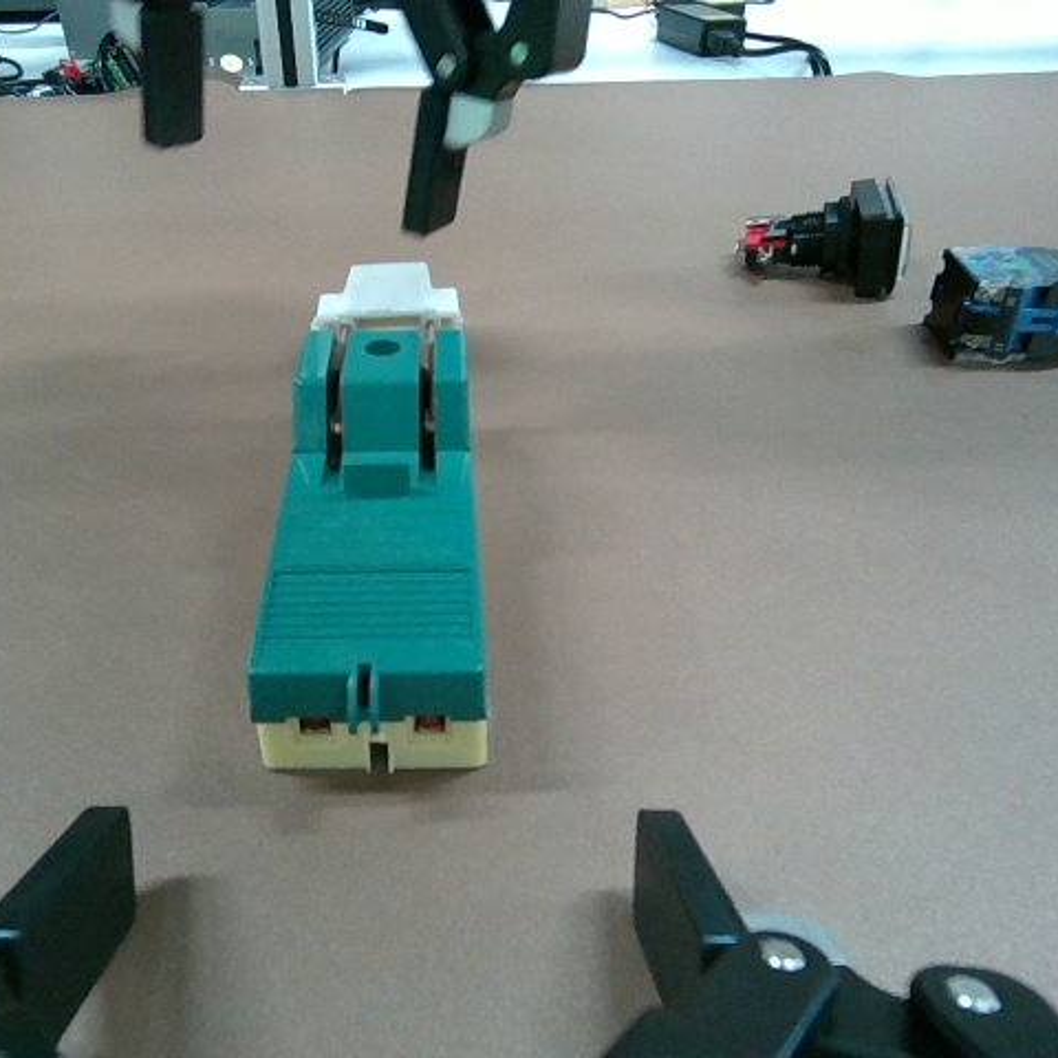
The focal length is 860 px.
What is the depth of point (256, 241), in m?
0.400
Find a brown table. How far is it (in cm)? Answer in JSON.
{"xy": [783, 574], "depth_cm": 21.4}
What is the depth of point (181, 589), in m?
0.211
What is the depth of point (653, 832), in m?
0.138
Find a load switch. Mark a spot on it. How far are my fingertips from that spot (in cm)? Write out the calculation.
Where the fingertips would meet: at (385, 861), depth ≈ 16.4 cm
Load switch: at (371, 587), depth ≈ 16.5 cm
Forward = object depth − fingertip depth = 16.5 − 16.4 = 0.1 cm
Right of the fingertips ≈ -0.3 cm
Down from the fingertips ≈ -5.3 cm
Straight-line distance = √(forward² + right² + down²) = √(0.1² + (-0.3)² + (-5.3)²) = 5.3 cm
